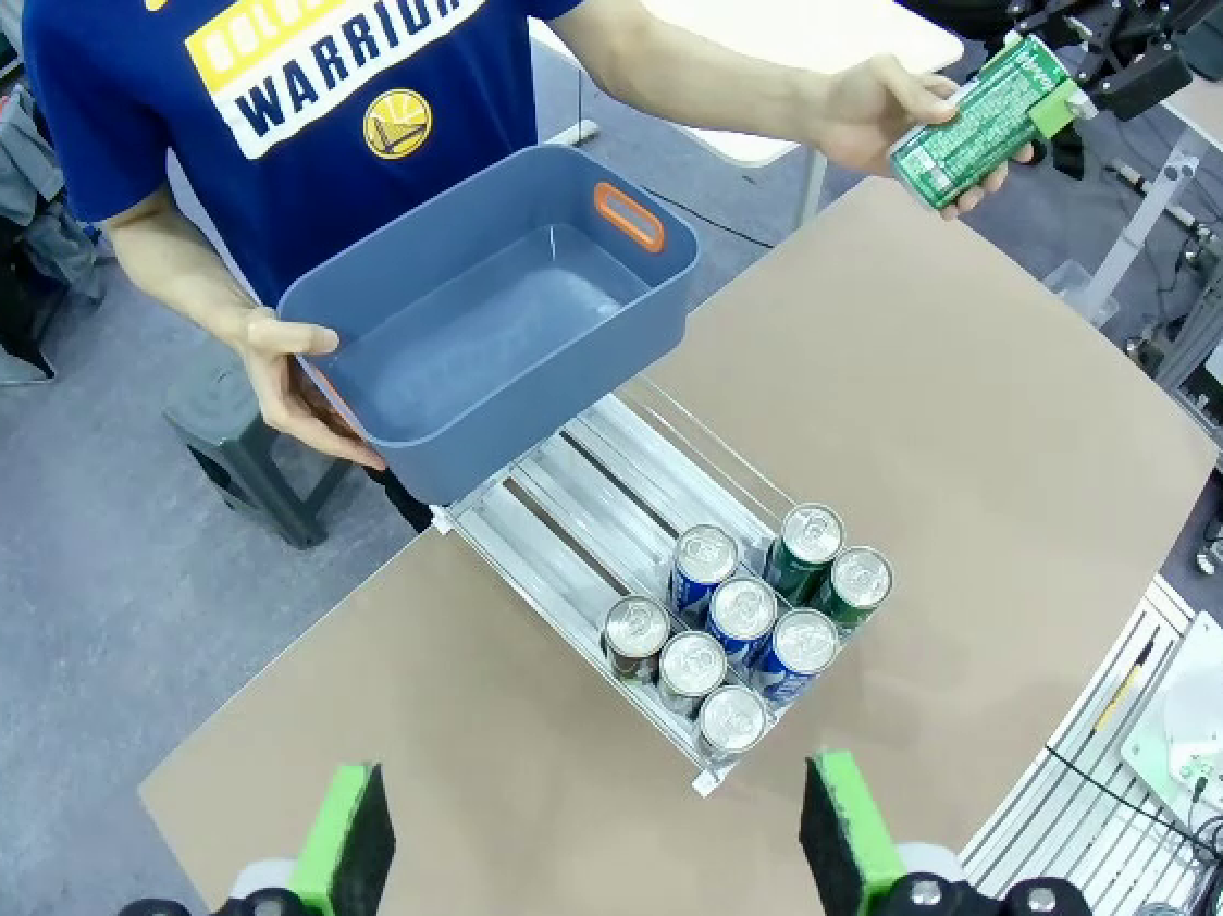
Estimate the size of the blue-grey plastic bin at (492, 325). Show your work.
True size ~ 29.5 cm
Edge pixels: (344, 414), (649, 197)
Size in pixels = sqrt((649 - 344)**2 + (414 - 197)**2) = 374 px
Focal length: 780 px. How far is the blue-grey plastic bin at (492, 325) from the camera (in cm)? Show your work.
Distance from the camera = focal length * true size / size in pixels = 780 * 29.5 / 374 = 61.5 cm
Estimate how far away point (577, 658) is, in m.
0.73
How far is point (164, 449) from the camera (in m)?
1.88
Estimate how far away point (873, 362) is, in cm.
83.2
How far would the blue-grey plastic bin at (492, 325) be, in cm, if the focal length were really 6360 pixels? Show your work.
Distance from the camera = focal length * true size / size in pixels = 6360 * 29.5 / 374 = 501.7 cm
